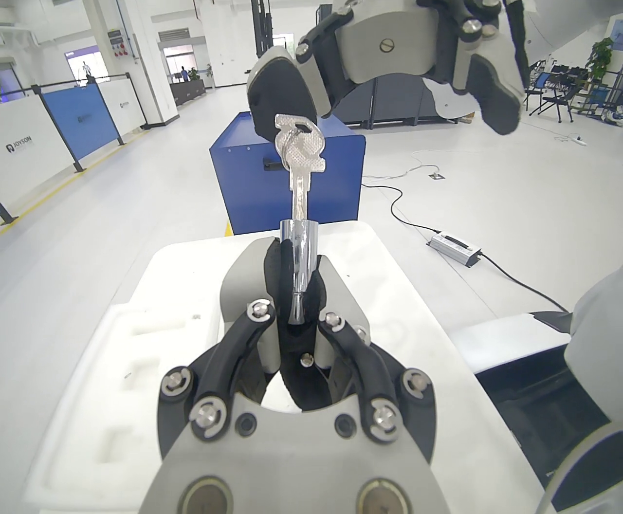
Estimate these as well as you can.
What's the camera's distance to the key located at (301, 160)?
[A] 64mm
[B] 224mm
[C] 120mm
[C] 120mm
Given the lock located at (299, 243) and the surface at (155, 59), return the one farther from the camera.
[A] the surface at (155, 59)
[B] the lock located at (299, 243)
[A] the surface at (155, 59)
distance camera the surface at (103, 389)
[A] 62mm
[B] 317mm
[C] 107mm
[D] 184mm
[B] 317mm
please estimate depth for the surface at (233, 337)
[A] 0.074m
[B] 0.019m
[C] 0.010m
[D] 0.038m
[A] 0.074m
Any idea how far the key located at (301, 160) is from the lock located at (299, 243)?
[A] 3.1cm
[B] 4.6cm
[B] 4.6cm
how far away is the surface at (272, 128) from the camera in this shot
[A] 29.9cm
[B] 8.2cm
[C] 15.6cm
[C] 15.6cm
